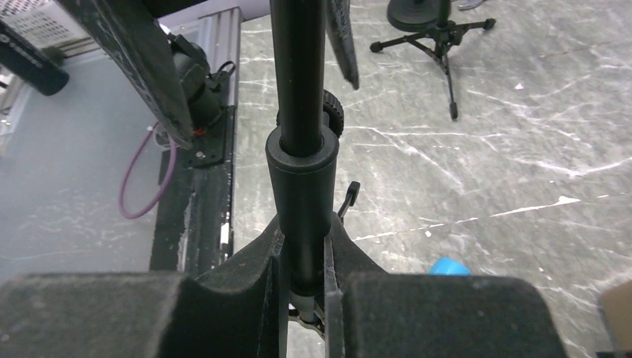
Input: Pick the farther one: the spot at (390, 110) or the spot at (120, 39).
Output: The spot at (390, 110) is further.
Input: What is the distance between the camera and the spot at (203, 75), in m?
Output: Roughly 0.461 m.
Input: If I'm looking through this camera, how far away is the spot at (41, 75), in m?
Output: Estimated at 0.667 m.
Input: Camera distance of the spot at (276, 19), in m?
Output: It's 0.060 m away.
